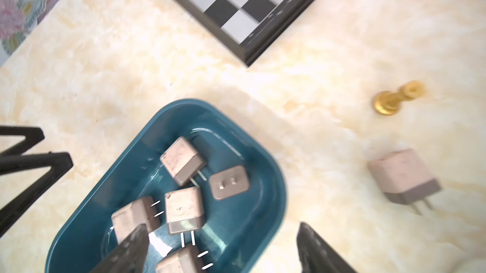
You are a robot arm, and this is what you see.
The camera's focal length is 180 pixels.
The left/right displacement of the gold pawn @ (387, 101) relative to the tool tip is 19.5 cm right.
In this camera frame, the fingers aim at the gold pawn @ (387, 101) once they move up.
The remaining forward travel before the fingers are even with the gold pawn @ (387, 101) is 15.2 cm.
